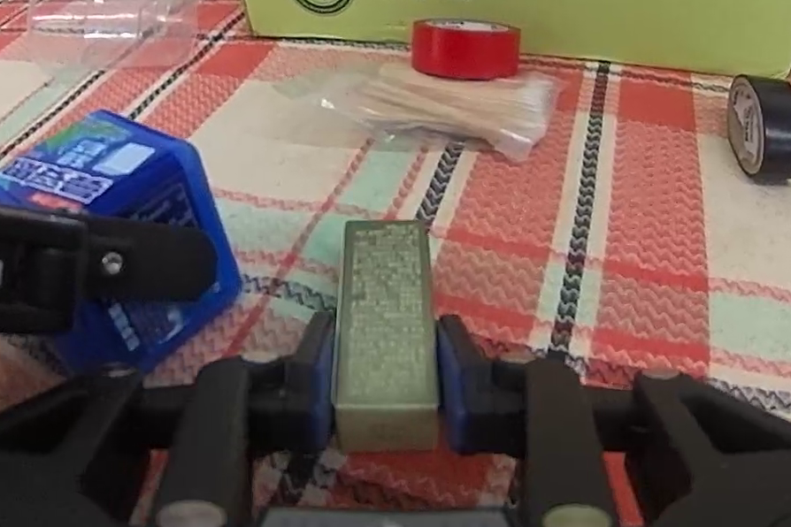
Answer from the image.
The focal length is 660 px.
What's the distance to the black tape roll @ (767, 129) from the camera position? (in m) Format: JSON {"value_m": 0.199}
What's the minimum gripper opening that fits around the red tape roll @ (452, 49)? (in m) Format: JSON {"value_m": 0.024}
